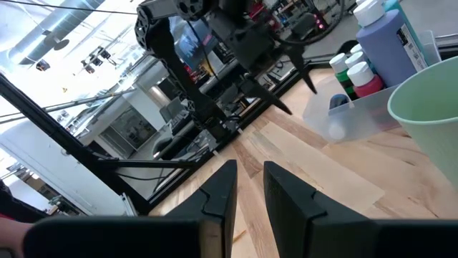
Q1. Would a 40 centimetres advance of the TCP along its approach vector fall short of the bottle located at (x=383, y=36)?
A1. No

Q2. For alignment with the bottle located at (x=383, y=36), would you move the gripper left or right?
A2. The bottle located at (x=383, y=36)? right.

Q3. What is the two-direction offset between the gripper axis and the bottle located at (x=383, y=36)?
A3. Go 17.7 centimetres to the right and 6.5 centimetres up.

